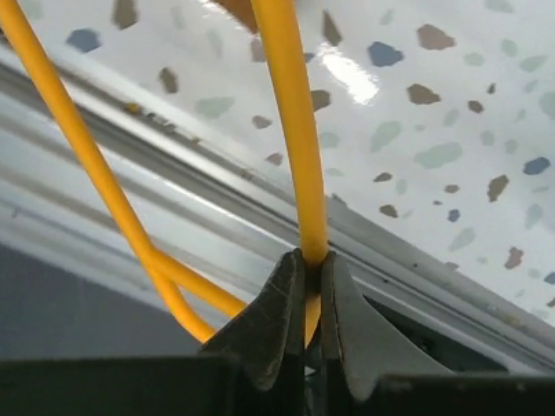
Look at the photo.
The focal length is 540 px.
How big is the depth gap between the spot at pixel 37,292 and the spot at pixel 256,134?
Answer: Around 0.053 m.
